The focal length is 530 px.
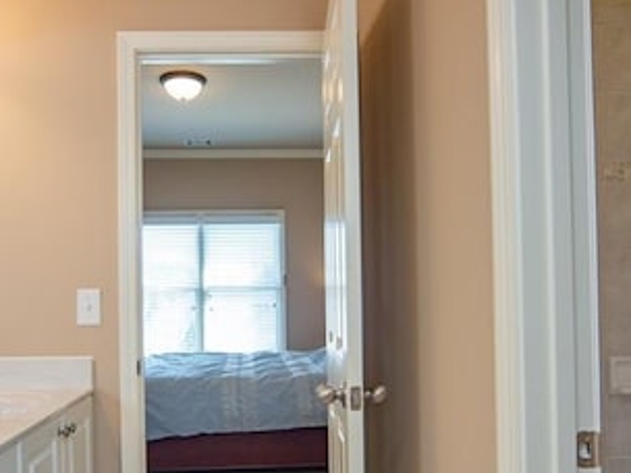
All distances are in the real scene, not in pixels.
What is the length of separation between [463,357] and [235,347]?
4.97 metres

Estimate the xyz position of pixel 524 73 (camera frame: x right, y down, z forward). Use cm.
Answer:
(32, -25, 91)

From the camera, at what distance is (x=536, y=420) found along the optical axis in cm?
85

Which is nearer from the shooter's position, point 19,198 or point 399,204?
point 399,204

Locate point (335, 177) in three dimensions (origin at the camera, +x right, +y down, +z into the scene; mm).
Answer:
(44, -161, 1573)

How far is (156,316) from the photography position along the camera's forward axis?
18.5 ft

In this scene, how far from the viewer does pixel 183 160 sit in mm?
5925

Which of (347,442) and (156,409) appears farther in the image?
(156,409)

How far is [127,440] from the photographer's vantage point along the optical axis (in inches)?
72.5

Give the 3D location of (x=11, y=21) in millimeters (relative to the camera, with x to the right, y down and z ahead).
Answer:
(-1152, -797, 1972)

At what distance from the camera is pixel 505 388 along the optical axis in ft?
2.89

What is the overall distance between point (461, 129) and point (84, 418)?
151 cm

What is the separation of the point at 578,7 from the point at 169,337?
5362 mm

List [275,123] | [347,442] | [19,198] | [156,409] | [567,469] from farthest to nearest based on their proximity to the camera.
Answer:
[275,123], [156,409], [19,198], [347,442], [567,469]

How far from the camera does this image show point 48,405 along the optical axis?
150 cm

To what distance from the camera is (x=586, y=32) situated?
36.8 inches

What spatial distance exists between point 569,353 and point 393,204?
33.0 inches

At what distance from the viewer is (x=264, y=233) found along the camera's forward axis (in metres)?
6.03

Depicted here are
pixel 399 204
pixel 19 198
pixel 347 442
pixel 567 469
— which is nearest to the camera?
pixel 567 469

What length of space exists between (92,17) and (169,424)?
2.54 m

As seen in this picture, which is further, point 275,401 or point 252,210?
point 252,210

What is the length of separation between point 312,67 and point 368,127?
193 cm

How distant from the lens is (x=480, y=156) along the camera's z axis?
41.0 inches
